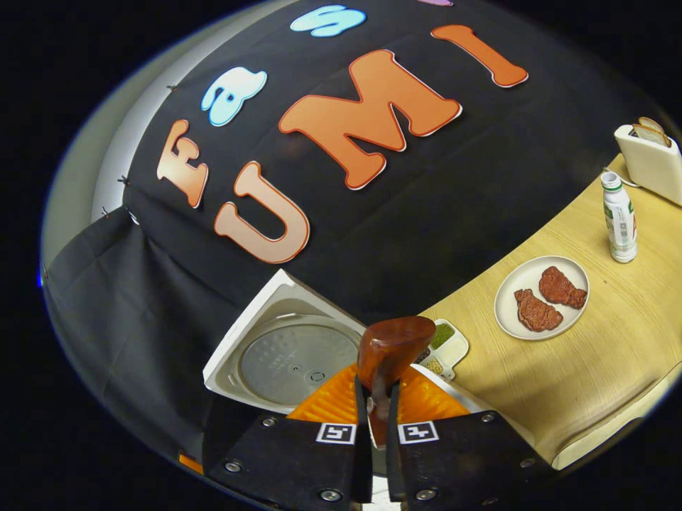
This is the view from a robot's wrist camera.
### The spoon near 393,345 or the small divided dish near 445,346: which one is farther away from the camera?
The small divided dish sits farther back.

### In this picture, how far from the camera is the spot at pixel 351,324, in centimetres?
Looks like 27.1 centimetres.

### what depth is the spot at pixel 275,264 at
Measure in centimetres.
I'd say 73.6 centimetres.

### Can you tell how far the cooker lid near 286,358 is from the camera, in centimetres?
25.4 centimetres from the camera.

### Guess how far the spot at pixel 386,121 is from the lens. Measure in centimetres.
Maybe 42.6 centimetres.

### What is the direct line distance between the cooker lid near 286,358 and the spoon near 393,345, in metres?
The distance is about 0.234 metres.

